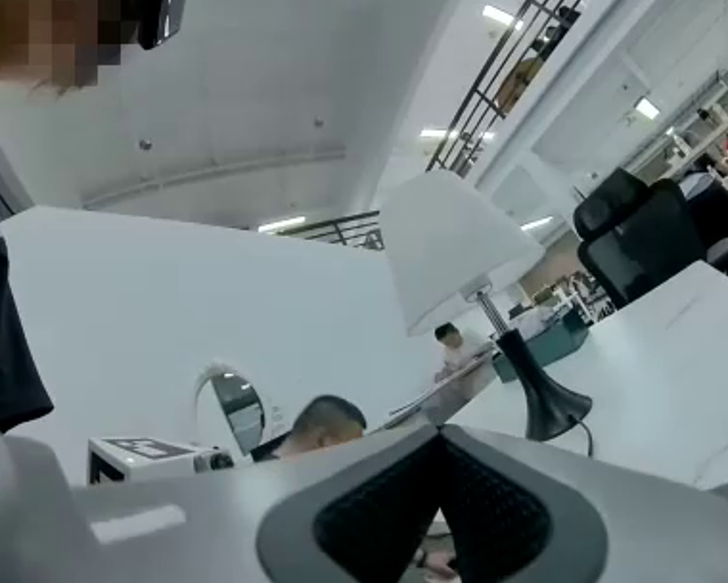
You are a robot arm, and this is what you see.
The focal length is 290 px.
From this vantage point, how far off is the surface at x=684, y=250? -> I'd estimate 0.60 metres.
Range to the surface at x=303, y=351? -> About 2.15 metres.
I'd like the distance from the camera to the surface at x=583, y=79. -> Looks like 1.86 metres.
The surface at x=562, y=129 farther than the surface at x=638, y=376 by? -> About 2.31 metres further away.
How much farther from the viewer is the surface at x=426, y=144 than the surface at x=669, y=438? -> by 4.83 metres
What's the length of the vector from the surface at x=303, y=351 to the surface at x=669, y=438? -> approx 2.16 metres
